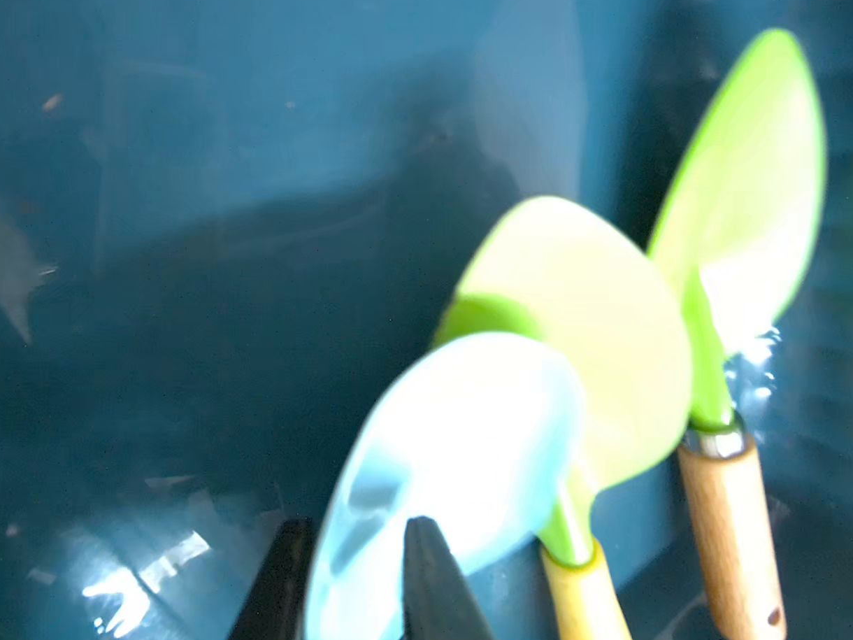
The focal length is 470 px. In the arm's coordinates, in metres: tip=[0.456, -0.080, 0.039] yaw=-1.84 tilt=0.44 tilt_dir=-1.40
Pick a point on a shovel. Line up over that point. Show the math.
Shovel: at (737, 224)
Spot straight below the gripper: (321, 468)
Offset right in the picture ≈ 0.121 m
Offset up in the picture ≈ 0.050 m
Picture right, in the arm's axes = (cos(yaw), sin(yaw)) = (cos(-1.84), sin(-1.84)) = (-0.266, -0.964)
Picture up, in the arm's axes = (-sin(yaw), cos(yaw)) = (0.964, -0.266)
Move = offset right * picture right + offset up * picture up = 0.121 * (-0.266, -0.964) + 0.050 * (0.964, -0.266) = (0.016, -0.130) m
Goal = tip + move = (0.456, -0.080) + (0.016, -0.130) = (0.472, -0.210) m
Length of the move = sqrt(0.016^2 + (-0.130)^2) = 0.131 m
Already lined up (within 0.02 m)? 0.131 >= 0.02, so no
